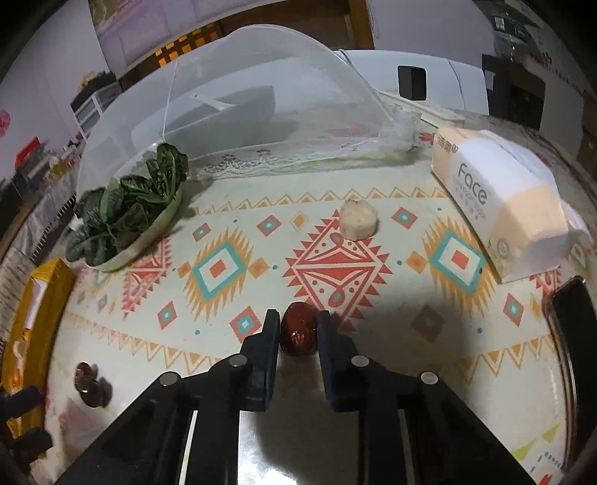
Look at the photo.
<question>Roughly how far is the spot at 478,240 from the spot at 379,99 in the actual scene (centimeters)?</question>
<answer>around 16.3 centimeters</answer>
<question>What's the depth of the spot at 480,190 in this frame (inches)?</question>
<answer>around 4.4 inches</answer>
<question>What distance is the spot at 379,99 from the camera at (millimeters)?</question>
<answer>around 180 millimeters</answer>
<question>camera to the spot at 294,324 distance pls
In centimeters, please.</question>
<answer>around 11.4 centimeters</answer>
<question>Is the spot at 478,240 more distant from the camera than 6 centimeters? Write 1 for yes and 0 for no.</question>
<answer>1</answer>
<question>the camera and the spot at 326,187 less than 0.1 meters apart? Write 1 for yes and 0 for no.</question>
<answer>0</answer>
